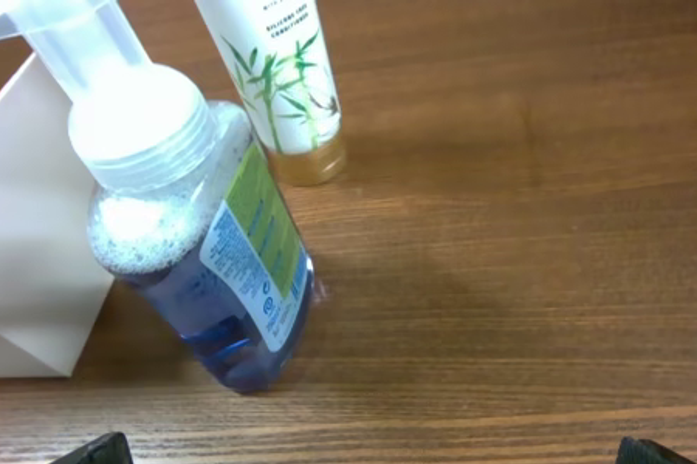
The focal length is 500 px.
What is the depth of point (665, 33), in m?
0.345
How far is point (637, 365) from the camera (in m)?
0.209
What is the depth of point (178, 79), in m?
0.156
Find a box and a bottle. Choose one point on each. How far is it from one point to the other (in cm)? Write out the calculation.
Box: pixel (0, 277), depth ≈ 20.1 cm
Bottle: pixel (265, 31), depth ≈ 23.3 cm
Difference in the image plane ≈ 15.2 cm
Depth difference = 23.3 - 20.1 = 3.2 cm
Distance = √(difference in the image plane² + depth difference²) = √(15.2² + 3.2²) = 15.5 cm
